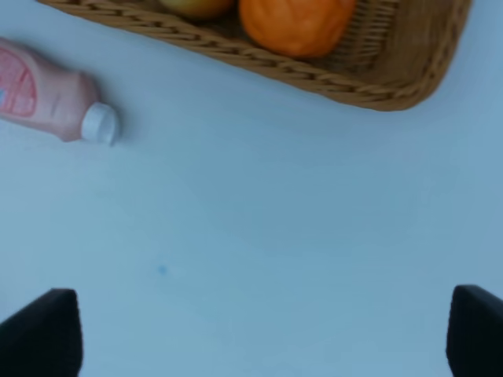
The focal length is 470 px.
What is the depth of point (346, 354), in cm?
36.1
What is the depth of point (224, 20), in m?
0.339
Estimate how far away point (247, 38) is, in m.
0.337
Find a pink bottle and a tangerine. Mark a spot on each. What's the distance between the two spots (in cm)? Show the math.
Pink bottle: pixel (47, 103), depth ≈ 32.9 cm
Tangerine: pixel (295, 23), depth ≈ 28.0 cm
Offset across the image ≈ 17.0 cm
Depth offset = 32.9 - 28.0 = 4.9 cm
Total distance = √(offset across the image² + depth offset²) = √(17.0² + 4.9²) = 17.7 cm
